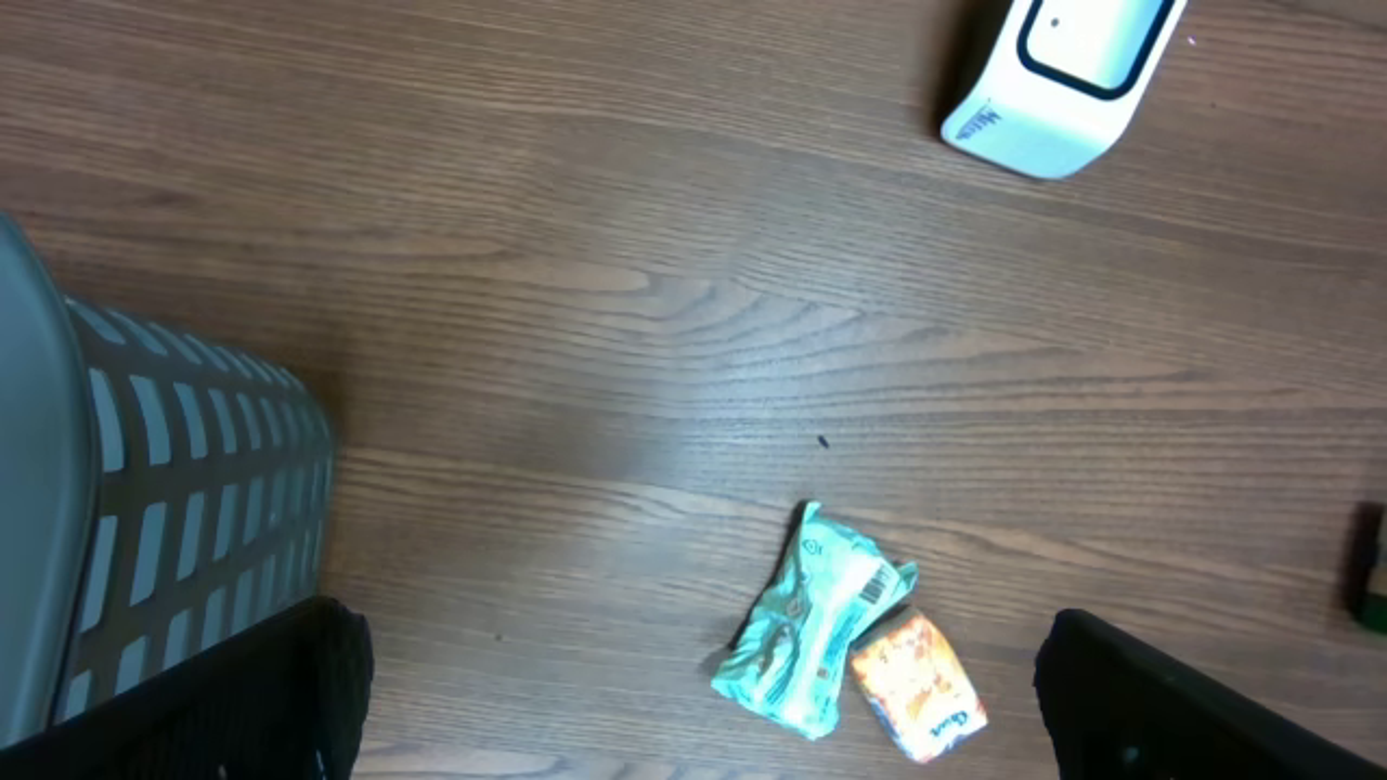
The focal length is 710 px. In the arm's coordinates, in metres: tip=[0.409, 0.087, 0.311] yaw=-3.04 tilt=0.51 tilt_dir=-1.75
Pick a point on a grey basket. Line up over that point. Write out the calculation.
Grey basket: pixel (131, 521)
Where the gripper would land: (614, 466)
Offset right in the image ≈ -0.127 m
Offset up in the image ≈ 0.003 m
Image right, in the arm's axes = (cos(yaw), sin(yaw)) = (cos(-3.04), sin(-3.04)) = (-0.995, -0.101)
Image up, in the arm's axes = (-sin(yaw), cos(yaw)) = (0.101, -0.995)
Move = offset right × image right + offset up × image up = -0.127 × (-0.995, -0.101) + 0.003 × (0.101, -0.995) = (0.127, 0.010) m
Target = tip + move = (0.409, 0.087) + (0.127, 0.010) = (0.536, 0.097) m
Distance to move = √(0.127² + 0.010²) = 0.127 m
Lined up before the move (within 0.02 m)? 0.127 ≥ 0.02, so no
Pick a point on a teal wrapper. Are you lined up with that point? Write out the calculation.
Teal wrapper: pixel (813, 653)
Where the gripper would land: (614, 466)
Offset right in the image ≈ 0.109 m
Offset up in the image ≈ -0.101 m
Image right, in the arm's axes = (cos(yaw), sin(yaw)) = (cos(-3.04), sin(-3.04)) = (-0.995, -0.101)
Image up, in the arm's axes = (-sin(yaw), cos(yaw)) = (0.101, -0.995)
Move = offset right × image right + offset up × image up = 0.109 × (-0.995, -0.101) + (-0.101) × (0.101, -0.995) = (-0.119, 0.089) m
Target = tip + move = (0.409, 0.087) + (-0.119, 0.089) = (0.290, 0.176) m
Distance to move = √((-0.119)² + 0.089²) = 0.149 m
Lined up (within 0.02 m)? 0.149 ≥ 0.02, so no
